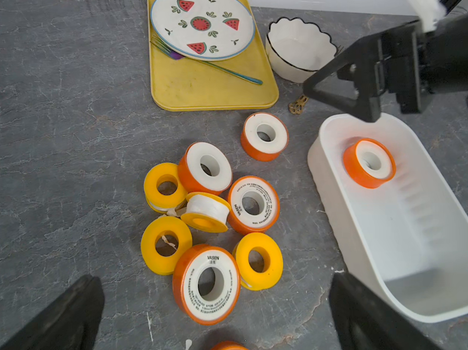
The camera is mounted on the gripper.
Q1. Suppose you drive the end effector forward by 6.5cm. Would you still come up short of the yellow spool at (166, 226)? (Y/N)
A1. Y

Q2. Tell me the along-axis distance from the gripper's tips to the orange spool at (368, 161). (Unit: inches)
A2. Roughly 11.4in

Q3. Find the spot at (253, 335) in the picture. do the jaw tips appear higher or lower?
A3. Higher

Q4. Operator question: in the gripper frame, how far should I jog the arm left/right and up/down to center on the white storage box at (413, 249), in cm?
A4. Right 28.2cm, then down 20.0cm

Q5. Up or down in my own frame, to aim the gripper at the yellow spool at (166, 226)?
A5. Down

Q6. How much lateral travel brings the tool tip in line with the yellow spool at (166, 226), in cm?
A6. Left 5.7cm

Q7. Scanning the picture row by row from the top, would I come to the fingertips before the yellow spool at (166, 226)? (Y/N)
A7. N

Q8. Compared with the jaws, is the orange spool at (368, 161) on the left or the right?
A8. Right

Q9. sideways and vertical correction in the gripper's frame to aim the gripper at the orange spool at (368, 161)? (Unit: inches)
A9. Right 9.8in, then down 4.8in

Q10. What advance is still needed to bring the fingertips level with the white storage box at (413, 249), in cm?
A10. Roughly 19.1cm

